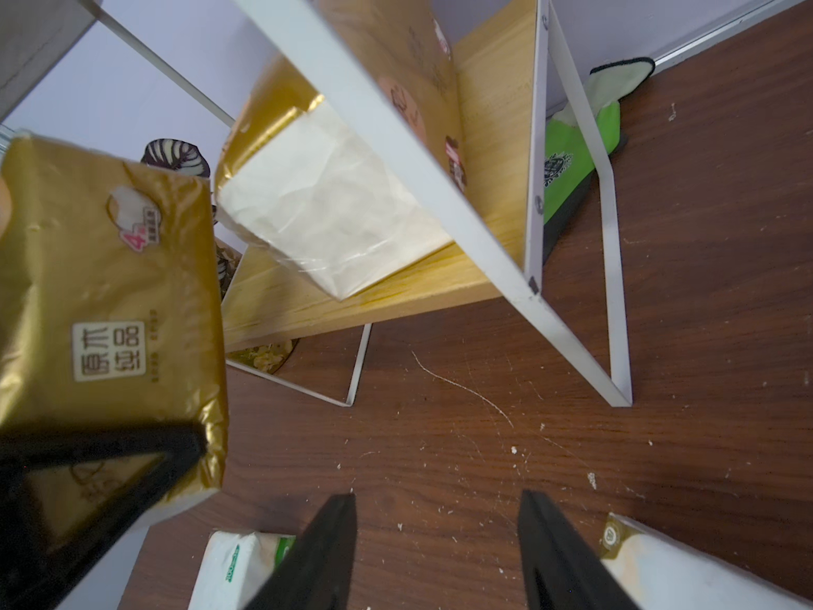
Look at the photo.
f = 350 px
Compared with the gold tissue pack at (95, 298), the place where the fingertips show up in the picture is lower.
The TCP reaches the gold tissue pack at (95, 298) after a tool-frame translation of 13.9 centimeters to the left, 2.8 centimeters up and 7.0 centimeters forward.
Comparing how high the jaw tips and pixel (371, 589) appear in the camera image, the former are higher.
